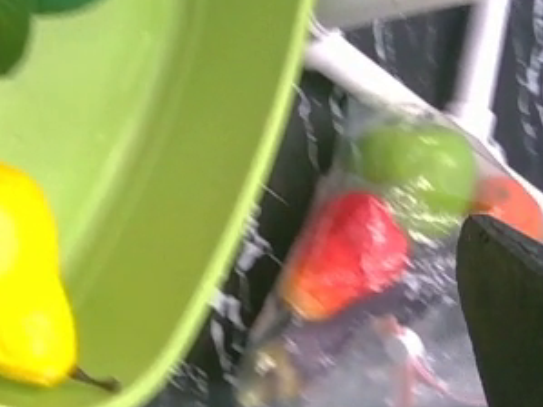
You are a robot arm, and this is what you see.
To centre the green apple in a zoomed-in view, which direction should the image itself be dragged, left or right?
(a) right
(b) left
b
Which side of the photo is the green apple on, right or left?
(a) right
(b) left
a
